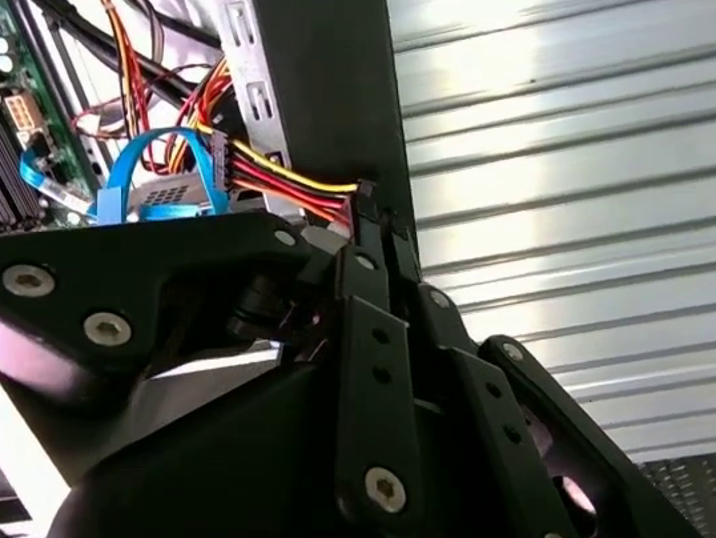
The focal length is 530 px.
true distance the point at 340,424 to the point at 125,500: 0.028 metres
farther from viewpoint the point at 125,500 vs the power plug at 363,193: The power plug at 363,193
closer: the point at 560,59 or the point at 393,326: The point at 393,326
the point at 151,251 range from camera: 0.091 metres
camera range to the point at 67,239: 0.083 metres
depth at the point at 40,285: 0.073 metres
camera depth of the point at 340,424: 0.071 metres
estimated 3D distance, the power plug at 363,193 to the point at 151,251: 0.078 metres
